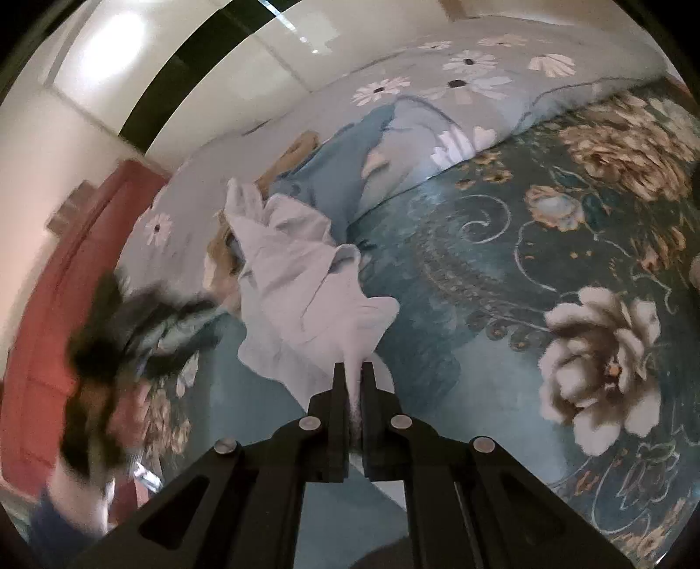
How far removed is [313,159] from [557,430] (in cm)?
57.8

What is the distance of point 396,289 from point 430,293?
0.049 m

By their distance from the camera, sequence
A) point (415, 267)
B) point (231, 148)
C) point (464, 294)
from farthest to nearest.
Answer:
point (231, 148) → point (415, 267) → point (464, 294)

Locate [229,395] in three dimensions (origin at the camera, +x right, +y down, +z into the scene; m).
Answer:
(-0.232, 0.184, 0.466)

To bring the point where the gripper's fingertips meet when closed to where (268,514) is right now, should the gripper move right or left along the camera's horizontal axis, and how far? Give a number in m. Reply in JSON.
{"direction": "left", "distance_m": 0.020}

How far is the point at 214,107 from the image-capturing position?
117.1 centimetres

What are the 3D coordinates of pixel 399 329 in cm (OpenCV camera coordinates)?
(6.1, 3.5, 32.0)

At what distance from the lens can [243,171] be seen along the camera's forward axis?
949 millimetres

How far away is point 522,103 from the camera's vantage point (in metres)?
0.280

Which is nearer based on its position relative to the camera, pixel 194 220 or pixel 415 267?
pixel 415 267

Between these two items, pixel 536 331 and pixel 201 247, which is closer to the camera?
pixel 536 331

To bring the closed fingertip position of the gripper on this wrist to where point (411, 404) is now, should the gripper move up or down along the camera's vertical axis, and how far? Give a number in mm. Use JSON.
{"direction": "down", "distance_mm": 75}

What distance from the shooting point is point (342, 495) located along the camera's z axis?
259mm

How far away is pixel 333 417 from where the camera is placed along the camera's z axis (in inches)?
3.45

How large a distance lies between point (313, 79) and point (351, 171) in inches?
52.52

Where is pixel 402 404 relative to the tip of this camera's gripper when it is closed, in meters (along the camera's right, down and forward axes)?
(0.058, 0.078, 0.147)

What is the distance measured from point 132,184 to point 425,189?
156.6cm

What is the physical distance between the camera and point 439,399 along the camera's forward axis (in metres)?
0.255

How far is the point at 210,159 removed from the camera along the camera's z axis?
1.055 meters

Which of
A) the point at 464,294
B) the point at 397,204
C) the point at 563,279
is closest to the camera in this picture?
the point at 563,279

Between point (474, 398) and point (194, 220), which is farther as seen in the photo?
point (194, 220)

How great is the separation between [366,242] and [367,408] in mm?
352

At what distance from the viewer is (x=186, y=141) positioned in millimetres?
1288

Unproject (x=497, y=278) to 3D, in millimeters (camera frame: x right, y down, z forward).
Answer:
(168, -25, 270)

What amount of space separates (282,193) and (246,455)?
47.3 cm

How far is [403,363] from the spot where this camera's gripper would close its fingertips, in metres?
0.183

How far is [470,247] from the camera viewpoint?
307 millimetres
